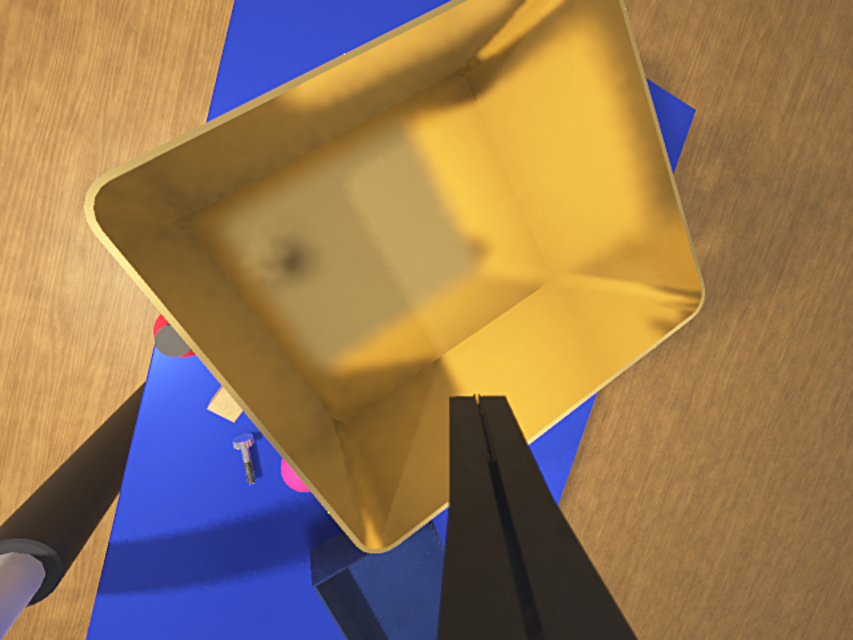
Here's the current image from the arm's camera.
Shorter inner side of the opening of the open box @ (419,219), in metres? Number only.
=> 0.316
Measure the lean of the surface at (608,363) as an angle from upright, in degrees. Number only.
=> 0
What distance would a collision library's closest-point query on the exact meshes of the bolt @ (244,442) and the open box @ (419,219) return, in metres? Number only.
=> 0.084
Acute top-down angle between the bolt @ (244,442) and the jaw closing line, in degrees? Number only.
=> 87
